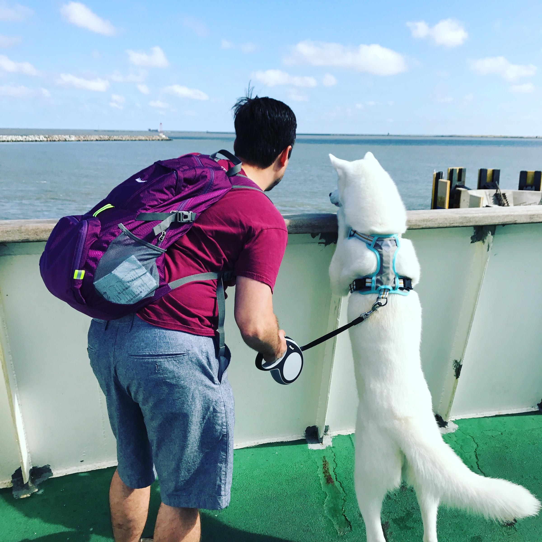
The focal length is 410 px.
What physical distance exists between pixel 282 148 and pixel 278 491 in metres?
1.83

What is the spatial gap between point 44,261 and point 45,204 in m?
22.5

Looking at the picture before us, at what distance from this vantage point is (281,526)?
2.07 meters

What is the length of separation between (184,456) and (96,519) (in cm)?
106

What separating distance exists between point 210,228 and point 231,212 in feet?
0.29

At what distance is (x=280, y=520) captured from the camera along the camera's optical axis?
2.10 m

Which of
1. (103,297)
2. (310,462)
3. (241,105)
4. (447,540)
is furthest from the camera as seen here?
(310,462)

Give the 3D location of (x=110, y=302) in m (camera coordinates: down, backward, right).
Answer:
(0.10, -1.27, -0.50)

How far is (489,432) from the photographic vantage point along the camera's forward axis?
9.00 feet

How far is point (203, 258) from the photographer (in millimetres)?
1354

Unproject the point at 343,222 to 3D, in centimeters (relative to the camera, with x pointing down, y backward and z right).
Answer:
(-25, -207, 37)

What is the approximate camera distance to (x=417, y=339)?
1.83 metres

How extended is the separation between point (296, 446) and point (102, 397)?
4.00 feet

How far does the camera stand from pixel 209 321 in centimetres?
142

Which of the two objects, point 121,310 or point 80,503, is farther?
point 80,503

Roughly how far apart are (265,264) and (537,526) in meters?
2.02

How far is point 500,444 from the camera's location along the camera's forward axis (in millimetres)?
2627

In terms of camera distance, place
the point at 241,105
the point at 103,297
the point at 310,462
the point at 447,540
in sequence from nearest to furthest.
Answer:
1. the point at 103,297
2. the point at 241,105
3. the point at 447,540
4. the point at 310,462

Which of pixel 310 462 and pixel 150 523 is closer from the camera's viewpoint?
pixel 150 523

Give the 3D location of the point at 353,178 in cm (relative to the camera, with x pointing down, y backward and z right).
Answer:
(-46, -206, 42)

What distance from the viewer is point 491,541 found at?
6.52 ft

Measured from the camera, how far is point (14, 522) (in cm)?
205

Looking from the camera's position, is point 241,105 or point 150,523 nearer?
point 241,105
